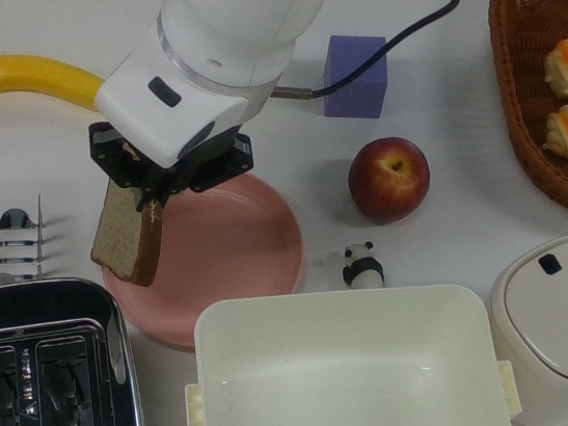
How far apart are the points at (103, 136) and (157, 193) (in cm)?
10.5
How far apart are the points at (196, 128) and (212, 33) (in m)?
0.060
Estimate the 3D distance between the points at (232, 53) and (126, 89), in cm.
7.0
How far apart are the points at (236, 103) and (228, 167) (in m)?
0.150
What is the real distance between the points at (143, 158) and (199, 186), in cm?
6.2
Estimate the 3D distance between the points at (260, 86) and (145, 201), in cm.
21.2
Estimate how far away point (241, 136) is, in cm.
72.6
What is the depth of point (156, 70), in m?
0.571
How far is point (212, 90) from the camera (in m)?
0.573
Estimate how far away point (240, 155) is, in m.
0.720
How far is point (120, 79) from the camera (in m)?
0.568
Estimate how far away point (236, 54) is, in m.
0.547
